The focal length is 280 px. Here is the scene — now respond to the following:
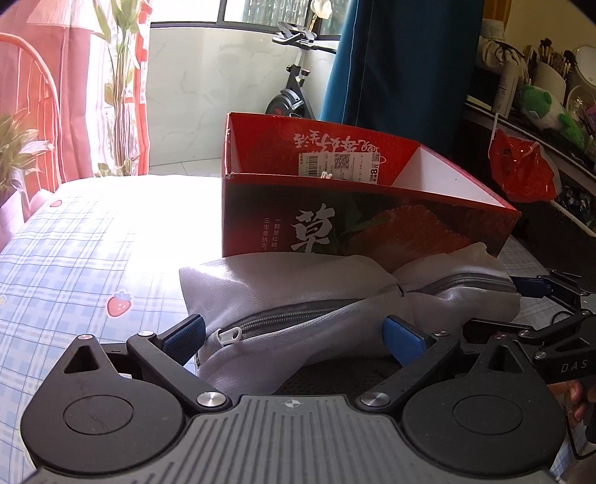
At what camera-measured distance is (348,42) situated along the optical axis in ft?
1.345

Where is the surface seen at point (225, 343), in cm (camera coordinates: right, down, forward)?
(-3.5, 4.7, 13.3)

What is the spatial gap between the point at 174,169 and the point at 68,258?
1.699 m

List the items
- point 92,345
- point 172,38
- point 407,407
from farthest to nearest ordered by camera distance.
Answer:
point 172,38
point 92,345
point 407,407

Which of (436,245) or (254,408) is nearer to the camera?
(254,408)

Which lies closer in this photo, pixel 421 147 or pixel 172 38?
pixel 421 147

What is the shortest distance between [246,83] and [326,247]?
78.63 inches

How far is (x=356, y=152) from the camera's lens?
1.299ft

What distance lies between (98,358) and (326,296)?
122 millimetres

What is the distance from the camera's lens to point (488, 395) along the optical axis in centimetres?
5.0

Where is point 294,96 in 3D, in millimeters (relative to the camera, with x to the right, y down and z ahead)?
(3, -947, 1525)

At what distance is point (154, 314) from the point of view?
0.722 ft

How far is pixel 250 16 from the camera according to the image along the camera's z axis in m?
1.518

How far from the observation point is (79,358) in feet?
0.224

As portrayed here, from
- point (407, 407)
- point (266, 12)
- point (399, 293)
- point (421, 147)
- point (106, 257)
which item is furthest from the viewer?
point (266, 12)

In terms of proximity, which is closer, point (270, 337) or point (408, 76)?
point (270, 337)

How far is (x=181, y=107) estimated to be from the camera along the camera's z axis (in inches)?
64.32

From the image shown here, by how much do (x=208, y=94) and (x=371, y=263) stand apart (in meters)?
1.962

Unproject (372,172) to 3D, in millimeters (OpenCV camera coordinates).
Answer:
(125, -125, 421)

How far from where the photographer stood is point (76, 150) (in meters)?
0.431

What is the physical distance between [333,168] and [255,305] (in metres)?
0.309

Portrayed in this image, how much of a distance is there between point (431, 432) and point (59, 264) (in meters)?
0.354

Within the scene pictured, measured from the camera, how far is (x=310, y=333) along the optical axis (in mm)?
142
